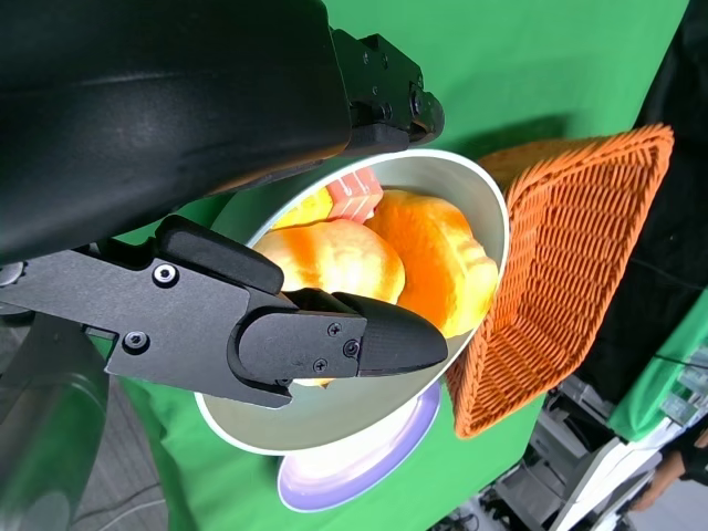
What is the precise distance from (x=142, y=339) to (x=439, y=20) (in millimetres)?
273

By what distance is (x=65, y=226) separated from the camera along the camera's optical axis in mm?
66

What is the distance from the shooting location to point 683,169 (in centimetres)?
73.3

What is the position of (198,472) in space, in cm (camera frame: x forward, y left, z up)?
(37.8, 14.3, -18.1)

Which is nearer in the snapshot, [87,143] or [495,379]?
[87,143]

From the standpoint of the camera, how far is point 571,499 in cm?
126.1

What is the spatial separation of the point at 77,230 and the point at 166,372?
0.04 meters

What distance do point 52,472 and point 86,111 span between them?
17.75 inches

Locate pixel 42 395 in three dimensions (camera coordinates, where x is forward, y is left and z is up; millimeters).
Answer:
(426, 317, -128)

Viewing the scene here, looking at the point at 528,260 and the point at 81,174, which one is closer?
the point at 81,174

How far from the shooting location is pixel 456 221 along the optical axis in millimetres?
248

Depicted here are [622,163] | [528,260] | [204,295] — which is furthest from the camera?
[528,260]

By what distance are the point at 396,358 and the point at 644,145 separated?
0.979ft

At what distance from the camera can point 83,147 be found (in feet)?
0.20

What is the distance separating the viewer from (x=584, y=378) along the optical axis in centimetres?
109.1

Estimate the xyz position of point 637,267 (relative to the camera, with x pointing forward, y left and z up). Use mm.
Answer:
(865, -554, -1)

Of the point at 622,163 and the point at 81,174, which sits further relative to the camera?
the point at 622,163

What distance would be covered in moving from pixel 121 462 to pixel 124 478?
7.0cm

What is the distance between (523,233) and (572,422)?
2.85 meters

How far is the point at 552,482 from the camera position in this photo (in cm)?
379.3

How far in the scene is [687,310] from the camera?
81.8 cm

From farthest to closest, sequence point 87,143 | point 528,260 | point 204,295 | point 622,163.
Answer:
point 528,260 > point 622,163 > point 204,295 > point 87,143

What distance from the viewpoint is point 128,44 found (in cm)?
6.5
